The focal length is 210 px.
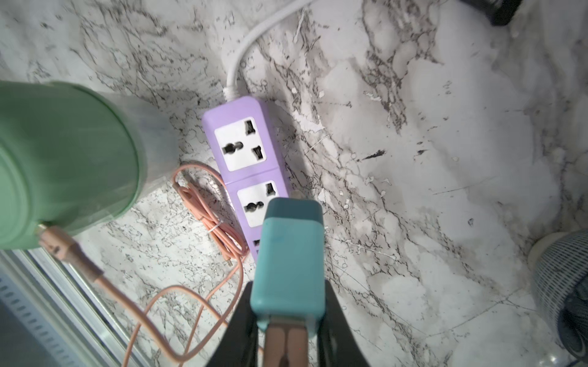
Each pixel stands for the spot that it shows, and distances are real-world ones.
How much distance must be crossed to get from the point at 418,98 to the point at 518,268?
0.199 meters

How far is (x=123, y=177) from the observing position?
0.131 m

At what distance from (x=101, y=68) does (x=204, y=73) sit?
96mm

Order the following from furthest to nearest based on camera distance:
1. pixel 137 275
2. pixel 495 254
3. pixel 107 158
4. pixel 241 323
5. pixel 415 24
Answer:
1. pixel 137 275
2. pixel 495 254
3. pixel 415 24
4. pixel 107 158
5. pixel 241 323

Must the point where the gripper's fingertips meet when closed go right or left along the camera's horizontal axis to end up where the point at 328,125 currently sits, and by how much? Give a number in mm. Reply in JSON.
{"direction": "right", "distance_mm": 37}

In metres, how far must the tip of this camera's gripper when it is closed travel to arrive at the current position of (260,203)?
0.098

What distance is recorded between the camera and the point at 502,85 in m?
0.171

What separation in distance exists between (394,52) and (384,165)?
0.292ft

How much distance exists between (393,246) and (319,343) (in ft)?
0.574

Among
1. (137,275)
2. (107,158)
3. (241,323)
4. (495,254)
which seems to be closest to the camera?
(241,323)

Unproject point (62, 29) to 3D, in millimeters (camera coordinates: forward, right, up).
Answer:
(180, -197, 122)

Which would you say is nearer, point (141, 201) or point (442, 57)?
point (442, 57)

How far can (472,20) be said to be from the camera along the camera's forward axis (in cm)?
16.0

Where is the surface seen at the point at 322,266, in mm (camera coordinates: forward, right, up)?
(79, 14, -32)

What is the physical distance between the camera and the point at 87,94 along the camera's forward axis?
12.2cm

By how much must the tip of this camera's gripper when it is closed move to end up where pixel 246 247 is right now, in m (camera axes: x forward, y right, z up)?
(0.126, -0.044, -0.020)

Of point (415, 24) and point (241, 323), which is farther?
point (415, 24)

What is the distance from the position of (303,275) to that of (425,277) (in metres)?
0.217

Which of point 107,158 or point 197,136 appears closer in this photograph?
point 107,158

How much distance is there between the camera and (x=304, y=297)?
0.070 metres

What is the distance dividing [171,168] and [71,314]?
0.844ft

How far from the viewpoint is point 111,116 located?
128mm

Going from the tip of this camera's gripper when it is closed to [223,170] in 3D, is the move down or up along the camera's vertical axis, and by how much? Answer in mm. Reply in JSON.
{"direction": "up", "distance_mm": 57}

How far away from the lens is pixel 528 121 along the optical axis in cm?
17.7

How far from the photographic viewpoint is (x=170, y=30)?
0.573 feet

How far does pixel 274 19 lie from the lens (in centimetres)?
16.8

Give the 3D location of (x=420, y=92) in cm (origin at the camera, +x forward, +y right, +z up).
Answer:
(17.5, 11.5, 6.8)
